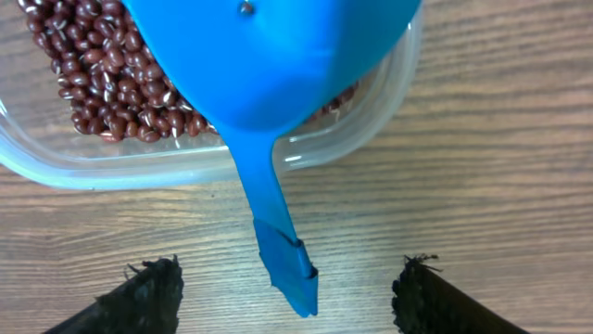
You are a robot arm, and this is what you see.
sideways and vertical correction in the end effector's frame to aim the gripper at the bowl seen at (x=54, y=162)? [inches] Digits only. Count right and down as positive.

-3.6, -1.0

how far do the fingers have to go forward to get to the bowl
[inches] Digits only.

1.2

